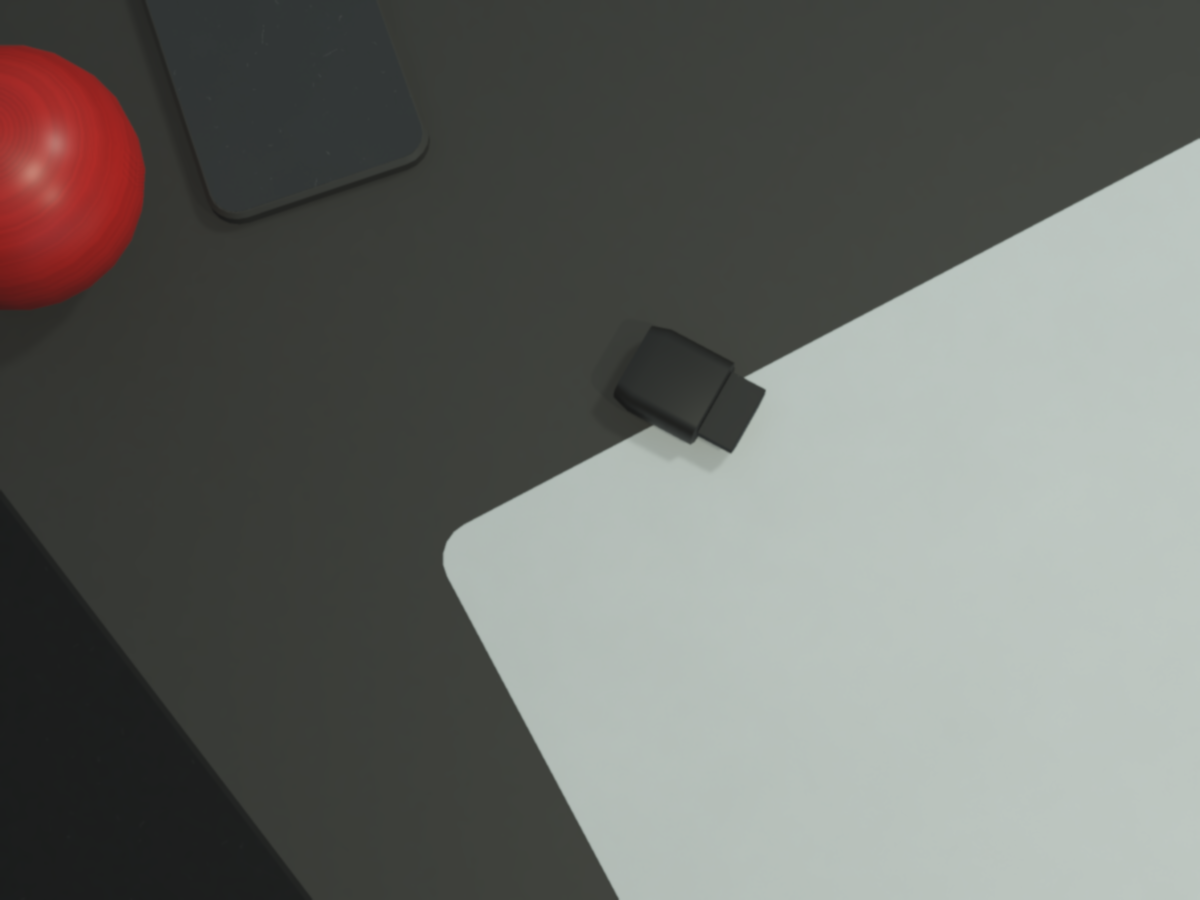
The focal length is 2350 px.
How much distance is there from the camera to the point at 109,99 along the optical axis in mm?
740

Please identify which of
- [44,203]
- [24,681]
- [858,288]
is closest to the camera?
[44,203]

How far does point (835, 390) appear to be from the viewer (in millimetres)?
766

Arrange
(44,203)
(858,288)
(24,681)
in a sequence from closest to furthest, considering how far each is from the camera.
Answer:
1. (44,203)
2. (858,288)
3. (24,681)

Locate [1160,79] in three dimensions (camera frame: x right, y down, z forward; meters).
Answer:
(0.189, -0.125, 0.793)

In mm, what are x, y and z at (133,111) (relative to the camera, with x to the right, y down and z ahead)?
(-158, -115, 795)

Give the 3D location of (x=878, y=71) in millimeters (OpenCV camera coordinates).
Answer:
(94, -128, 795)

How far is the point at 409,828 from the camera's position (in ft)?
2.40

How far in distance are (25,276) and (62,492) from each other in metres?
0.08

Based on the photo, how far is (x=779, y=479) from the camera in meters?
0.76

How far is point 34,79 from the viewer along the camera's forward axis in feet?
2.37

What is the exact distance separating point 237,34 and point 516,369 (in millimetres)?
150

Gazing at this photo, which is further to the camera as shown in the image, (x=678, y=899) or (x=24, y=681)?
(x=24, y=681)

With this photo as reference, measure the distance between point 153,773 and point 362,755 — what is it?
0.69 metres

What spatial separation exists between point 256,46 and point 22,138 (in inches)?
4.24

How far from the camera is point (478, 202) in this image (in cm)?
78.5

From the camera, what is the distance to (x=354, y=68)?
0.79 metres

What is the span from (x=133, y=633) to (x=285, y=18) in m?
0.21

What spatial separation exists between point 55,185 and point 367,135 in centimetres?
11.4

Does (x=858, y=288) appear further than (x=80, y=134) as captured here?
Yes

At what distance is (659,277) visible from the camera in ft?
2.55

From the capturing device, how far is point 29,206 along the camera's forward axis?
712 mm
